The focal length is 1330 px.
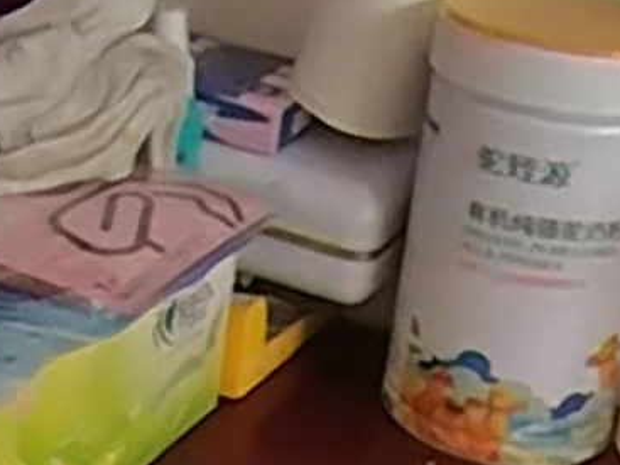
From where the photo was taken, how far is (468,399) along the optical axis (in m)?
0.608

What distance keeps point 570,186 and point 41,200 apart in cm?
21.9

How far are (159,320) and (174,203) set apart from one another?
0.050 meters

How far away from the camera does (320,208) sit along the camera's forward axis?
620mm

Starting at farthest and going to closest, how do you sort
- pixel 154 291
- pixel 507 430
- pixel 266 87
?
pixel 266 87, pixel 507 430, pixel 154 291

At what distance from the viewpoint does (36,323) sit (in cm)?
45.3

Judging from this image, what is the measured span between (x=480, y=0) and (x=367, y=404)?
206mm

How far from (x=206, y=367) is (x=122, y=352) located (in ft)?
0.294

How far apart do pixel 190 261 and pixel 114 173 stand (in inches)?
2.88

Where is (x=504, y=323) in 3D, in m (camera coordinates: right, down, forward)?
(0.085, 0.040, 0.591)

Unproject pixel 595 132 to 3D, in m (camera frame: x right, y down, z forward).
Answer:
(0.116, -0.041, 0.553)

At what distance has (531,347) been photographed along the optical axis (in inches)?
23.33

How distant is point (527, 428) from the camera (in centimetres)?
60.6

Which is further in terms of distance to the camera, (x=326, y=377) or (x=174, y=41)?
(x=326, y=377)

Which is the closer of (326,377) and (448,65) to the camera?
(448,65)

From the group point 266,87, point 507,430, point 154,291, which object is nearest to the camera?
point 154,291

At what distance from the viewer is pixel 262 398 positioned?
669 millimetres

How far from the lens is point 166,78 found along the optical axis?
0.600 meters

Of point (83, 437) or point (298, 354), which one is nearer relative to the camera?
point (83, 437)

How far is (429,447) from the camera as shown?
62.7cm

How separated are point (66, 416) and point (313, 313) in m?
0.250

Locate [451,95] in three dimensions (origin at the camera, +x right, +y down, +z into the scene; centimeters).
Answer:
(6.1, -5.9, 58.6)

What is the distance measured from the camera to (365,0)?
61.3cm
